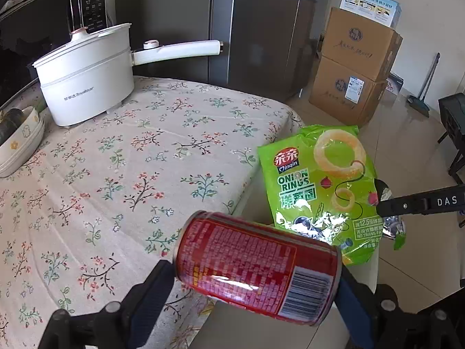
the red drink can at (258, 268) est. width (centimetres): 4.6
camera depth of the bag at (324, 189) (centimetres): 23.1
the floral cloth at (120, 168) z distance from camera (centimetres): 25.1
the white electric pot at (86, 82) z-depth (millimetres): 248
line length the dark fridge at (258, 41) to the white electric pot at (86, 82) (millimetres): 488
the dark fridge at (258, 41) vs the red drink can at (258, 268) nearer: red drink can
